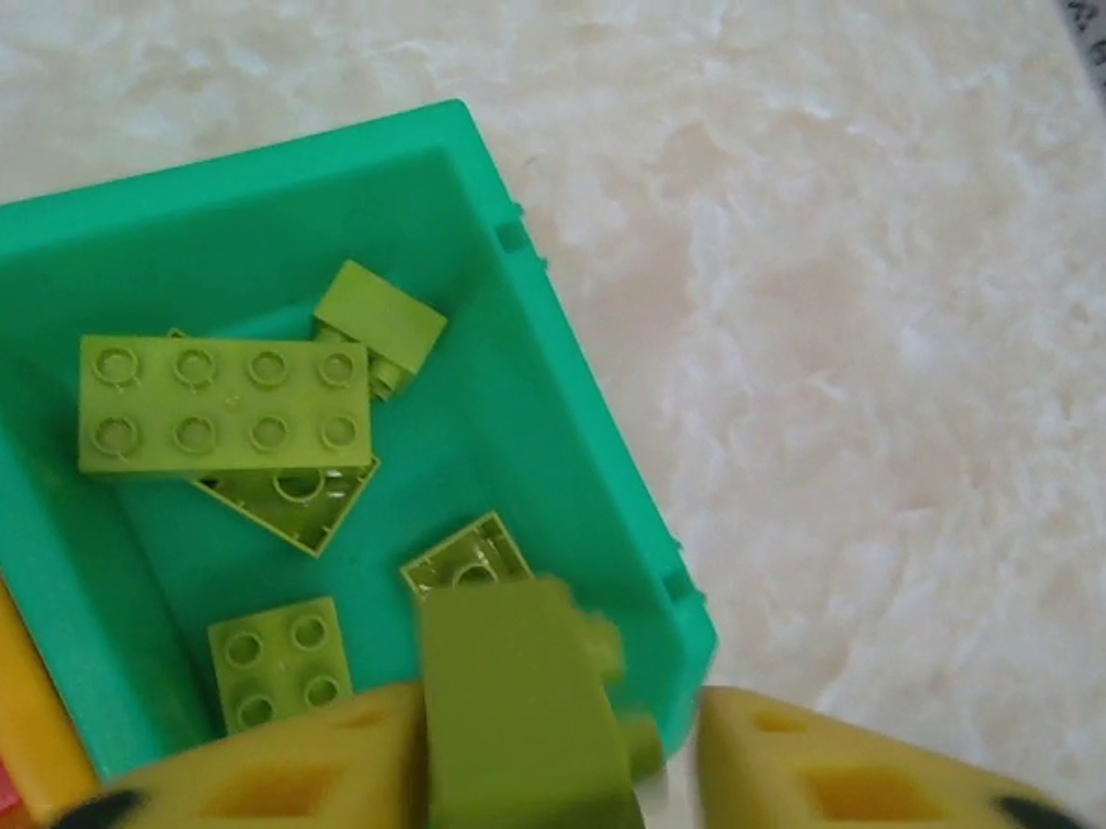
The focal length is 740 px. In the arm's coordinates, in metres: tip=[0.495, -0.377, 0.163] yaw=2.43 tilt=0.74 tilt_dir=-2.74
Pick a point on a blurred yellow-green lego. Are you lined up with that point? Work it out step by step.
Blurred yellow-green lego: pixel (527, 727)
Going straight down, the gripper lands at: (567, 720)
Offset right in the picture ≈ -0.010 m
Offset up in the picture ≈ 0.003 m
Picture right, in the arm's axes = (cos(yaw), sin(yaw)) = (cos(2.43), sin(2.43)) = (-0.757, 0.653)
Picture up, in the arm's axes = (-sin(yaw), cos(yaw)) = (-0.653, -0.757)
Move = offset right * picture right + offset up * picture up = -0.010 * (-0.757, 0.653) + 0.003 * (-0.653, -0.757) = (0.006, -0.009) m
Goal = tip + move = (0.495, -0.377) + (0.006, -0.009) = (0.501, -0.386) m
Length of the move = sqrt(0.006^2 + (-0.009)^2) = 0.011 m
Lined up (within 0.02 m)? 0.011 < 0.02, so yes
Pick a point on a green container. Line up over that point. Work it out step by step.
Green container: pixel (537, 375)
Going straight down, the gripper lands at: (567, 720)
Offset right in the picture ≈ 0.019 m, ignoring height (the point only appears left of the landing spot because of the viewpoint)
Offset up in the picture ≈ 0.067 m
Picture right, in the arm's axes = (cos(yaw), sin(yaw)) = (cos(2.43), sin(2.43)) = (-0.757, 0.653)
Picture up, in the arm's axes = (-sin(yaw), cos(yaw)) = (-0.653, -0.757)
Move = offset right * picture right + offset up * picture up = 0.019 * (-0.757, 0.653) + 0.067 * (-0.653, -0.757) = (-0.058, -0.038) m
Goal = tip + move = (0.495, -0.377) + (-0.058, -0.038) = (0.437, -0.415) m
Length of the move = sqrt((-0.058)^2 + (-0.038)^2) = 0.069 m
Lined up before moving (within 0.02 m)? 0.069 >= 0.02, so no
